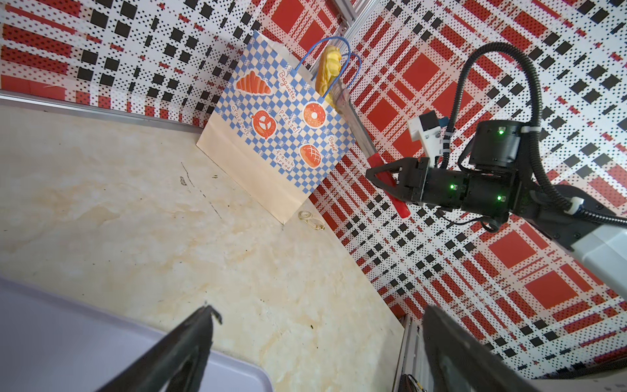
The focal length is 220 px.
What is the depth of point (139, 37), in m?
0.406
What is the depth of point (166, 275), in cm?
30.9
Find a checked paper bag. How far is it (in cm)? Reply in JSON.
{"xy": [278, 136], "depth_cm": 46.3}
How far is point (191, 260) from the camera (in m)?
0.346
